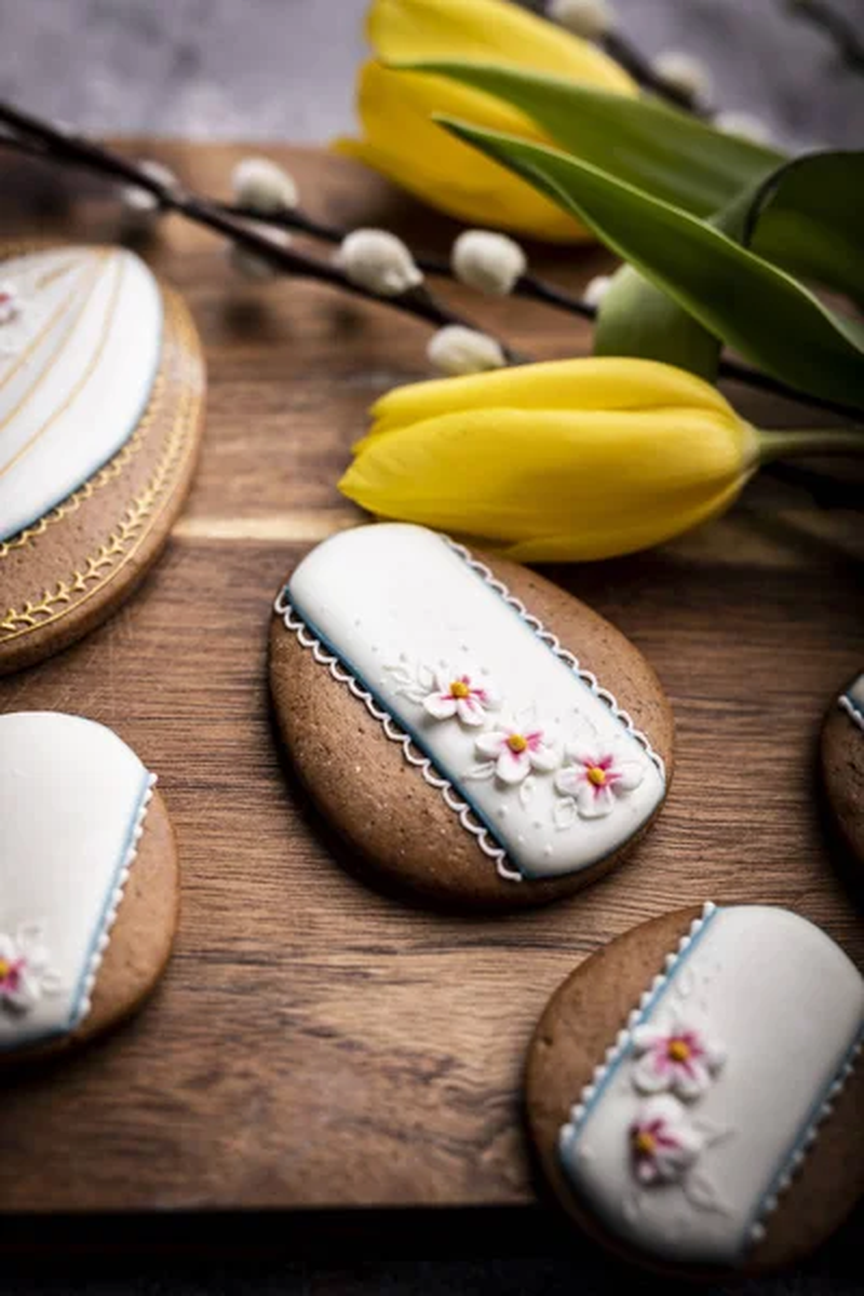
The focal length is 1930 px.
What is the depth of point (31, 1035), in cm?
25.9
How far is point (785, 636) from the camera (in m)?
0.314
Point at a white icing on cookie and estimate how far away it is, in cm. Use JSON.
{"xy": [478, 694], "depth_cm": 28.6}
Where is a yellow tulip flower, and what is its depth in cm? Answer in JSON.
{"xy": [556, 456], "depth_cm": 29.2}
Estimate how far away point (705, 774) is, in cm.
29.8
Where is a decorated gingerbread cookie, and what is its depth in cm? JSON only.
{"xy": [465, 720], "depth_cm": 28.3}
